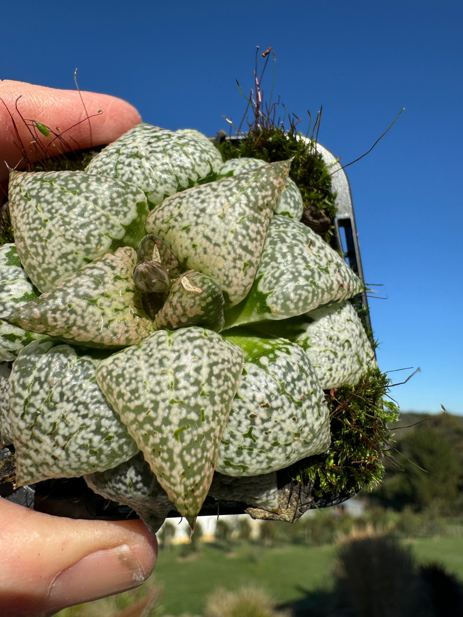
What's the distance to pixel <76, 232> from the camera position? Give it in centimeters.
8.3 centimetres
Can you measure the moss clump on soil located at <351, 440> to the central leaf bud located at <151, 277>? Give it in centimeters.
5.6 centimetres
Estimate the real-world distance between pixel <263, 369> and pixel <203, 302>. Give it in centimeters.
1.6 centimetres
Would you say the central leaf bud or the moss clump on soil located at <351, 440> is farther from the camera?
The moss clump on soil
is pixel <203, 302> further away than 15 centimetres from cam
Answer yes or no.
No
